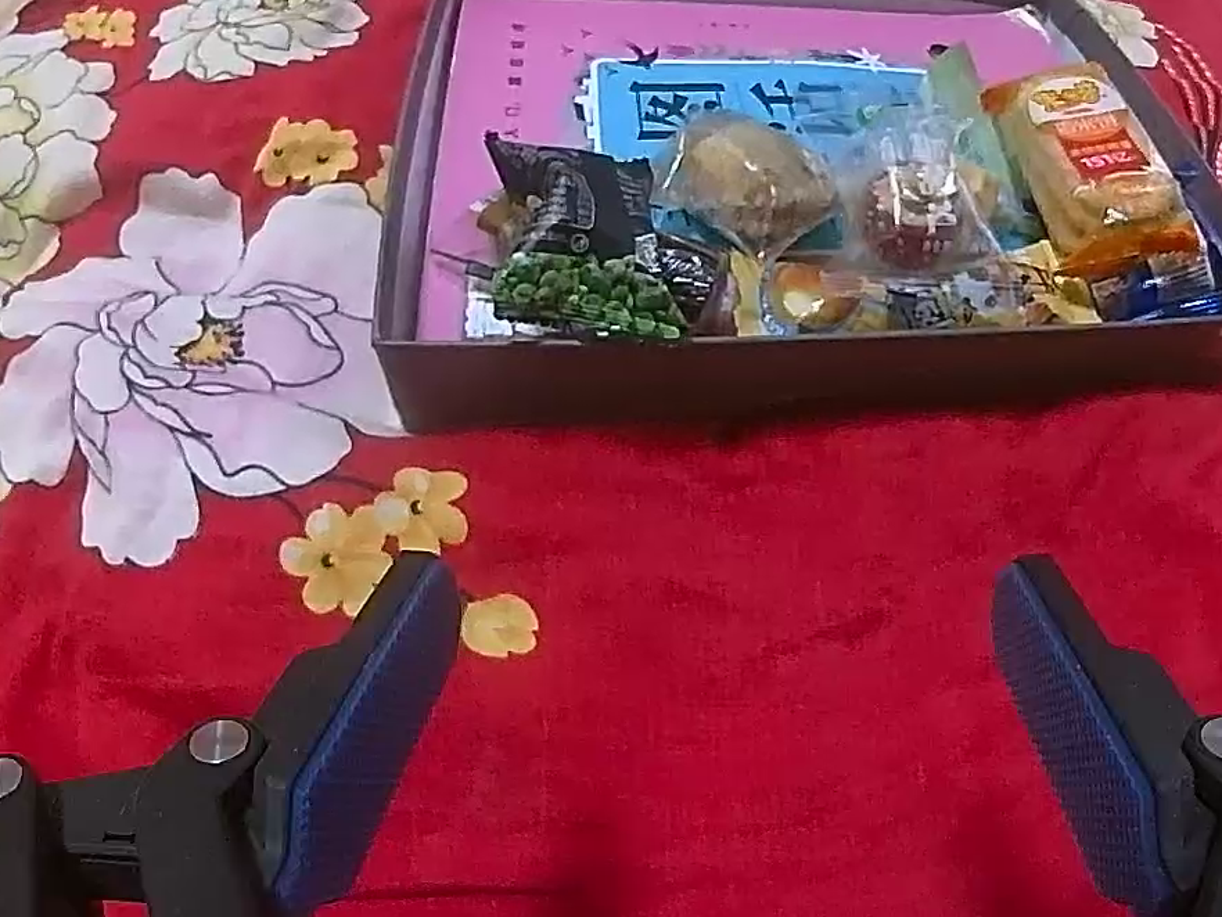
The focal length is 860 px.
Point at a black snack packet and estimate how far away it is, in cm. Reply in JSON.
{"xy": [593, 207], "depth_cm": 20.9}
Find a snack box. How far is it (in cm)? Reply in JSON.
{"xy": [516, 18], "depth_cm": 34.8}
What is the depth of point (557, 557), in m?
0.204
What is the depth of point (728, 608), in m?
0.208
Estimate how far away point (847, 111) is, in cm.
34.0
